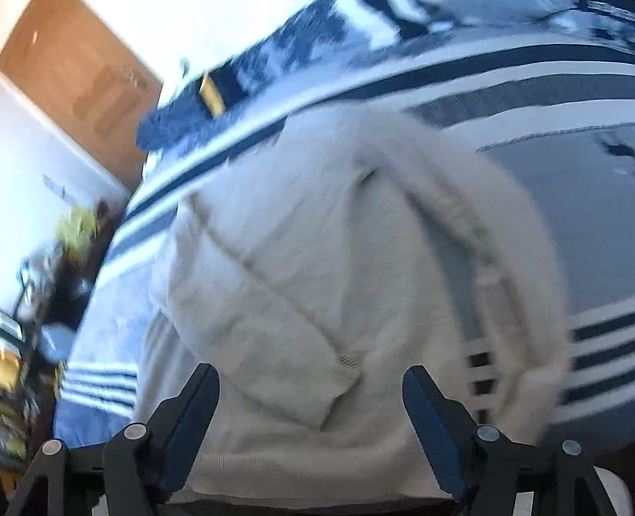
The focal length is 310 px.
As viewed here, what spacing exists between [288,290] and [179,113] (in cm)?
96.4

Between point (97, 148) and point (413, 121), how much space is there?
8.663 ft

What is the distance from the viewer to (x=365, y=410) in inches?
9.29

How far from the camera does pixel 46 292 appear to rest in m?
1.16

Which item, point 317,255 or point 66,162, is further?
point 66,162

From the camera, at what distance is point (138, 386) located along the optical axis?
35.6 centimetres

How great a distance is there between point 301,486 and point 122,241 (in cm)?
84.4

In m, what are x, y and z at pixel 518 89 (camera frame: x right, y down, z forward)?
(0.324, -0.282, 0.376)

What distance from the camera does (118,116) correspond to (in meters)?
1.84

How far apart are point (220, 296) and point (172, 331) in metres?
0.09

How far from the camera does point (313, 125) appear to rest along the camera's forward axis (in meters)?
0.52

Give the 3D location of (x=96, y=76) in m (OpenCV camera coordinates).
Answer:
(-1.541, -1.344, 1.528)

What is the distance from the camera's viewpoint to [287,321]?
1.035ft

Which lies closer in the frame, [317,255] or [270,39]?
[317,255]

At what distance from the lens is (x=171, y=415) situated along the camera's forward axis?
7.6 centimetres

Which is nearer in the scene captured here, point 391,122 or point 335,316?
point 335,316

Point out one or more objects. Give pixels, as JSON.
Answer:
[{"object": "wooden door", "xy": [77, 81]}, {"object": "cluttered shelf", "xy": [26, 302]}]

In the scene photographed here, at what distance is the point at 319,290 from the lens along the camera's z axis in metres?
0.32
